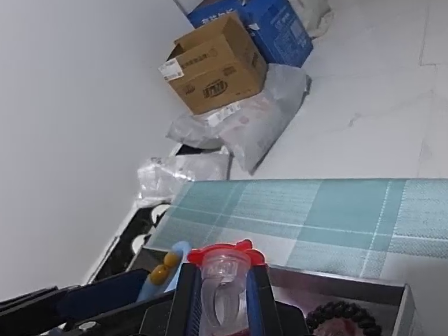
Seen from the camera, the white plastic bag at (162, 177) lies at a depth of 106cm.
The box at (213, 67) measures 29cm across.
